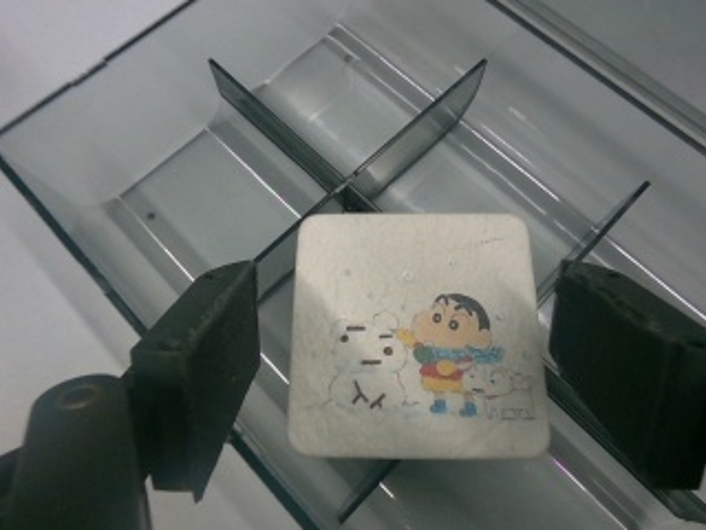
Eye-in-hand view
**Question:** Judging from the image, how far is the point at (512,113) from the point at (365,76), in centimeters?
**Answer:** 5.4 cm

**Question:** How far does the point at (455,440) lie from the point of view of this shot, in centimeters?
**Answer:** 9.9 cm

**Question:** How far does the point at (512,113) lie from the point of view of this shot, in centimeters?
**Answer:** 16.6 cm

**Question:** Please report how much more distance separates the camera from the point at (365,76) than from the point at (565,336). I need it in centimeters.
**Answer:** 8.6 cm

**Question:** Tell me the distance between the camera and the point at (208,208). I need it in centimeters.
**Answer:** 15.7 cm

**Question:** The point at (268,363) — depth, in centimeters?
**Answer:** 14.0 cm

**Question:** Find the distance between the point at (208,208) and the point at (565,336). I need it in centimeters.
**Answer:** 11.5 cm

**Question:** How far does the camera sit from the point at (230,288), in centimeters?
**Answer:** 8.1 cm

